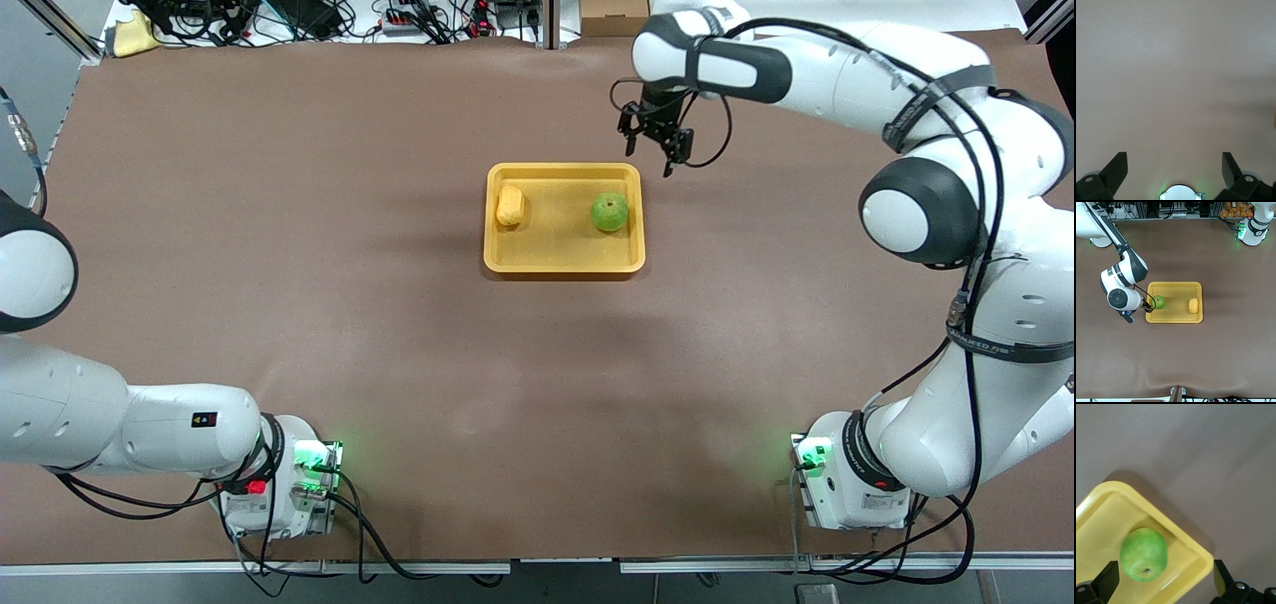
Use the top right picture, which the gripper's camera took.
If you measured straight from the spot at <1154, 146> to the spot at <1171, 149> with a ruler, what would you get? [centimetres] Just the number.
7.5
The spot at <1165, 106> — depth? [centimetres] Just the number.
63.2
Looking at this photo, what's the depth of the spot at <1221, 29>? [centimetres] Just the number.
53.9
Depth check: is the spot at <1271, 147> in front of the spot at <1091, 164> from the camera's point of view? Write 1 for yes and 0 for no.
1
